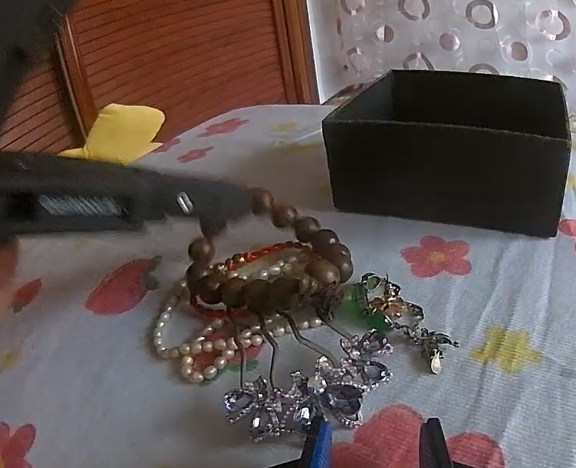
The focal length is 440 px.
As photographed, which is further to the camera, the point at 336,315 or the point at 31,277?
the point at 31,277

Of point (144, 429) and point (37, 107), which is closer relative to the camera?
point (144, 429)

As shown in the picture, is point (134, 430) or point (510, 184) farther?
point (510, 184)

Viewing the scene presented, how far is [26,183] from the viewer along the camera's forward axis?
0.115 m

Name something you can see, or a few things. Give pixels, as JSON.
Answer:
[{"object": "pearl strand", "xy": [196, 342]}, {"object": "brown wooden bead bracelet", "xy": [272, 264]}]

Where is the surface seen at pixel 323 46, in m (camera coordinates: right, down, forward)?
(0.150, -1.031, 2.244)

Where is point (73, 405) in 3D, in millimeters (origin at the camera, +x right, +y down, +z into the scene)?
(-102, 71, 173)

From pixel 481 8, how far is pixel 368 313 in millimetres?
2014

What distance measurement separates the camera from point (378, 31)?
2032 millimetres

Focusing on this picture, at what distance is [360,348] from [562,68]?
6.629ft

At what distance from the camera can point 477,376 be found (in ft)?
0.459

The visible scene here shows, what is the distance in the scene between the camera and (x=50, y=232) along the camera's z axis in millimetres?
123

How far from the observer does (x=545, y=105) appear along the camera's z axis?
0.258m

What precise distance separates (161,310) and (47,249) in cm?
17.9

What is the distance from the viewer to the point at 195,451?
0.459 feet

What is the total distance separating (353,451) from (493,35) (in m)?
2.069

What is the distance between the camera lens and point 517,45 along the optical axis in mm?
1669

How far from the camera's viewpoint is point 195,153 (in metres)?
0.415
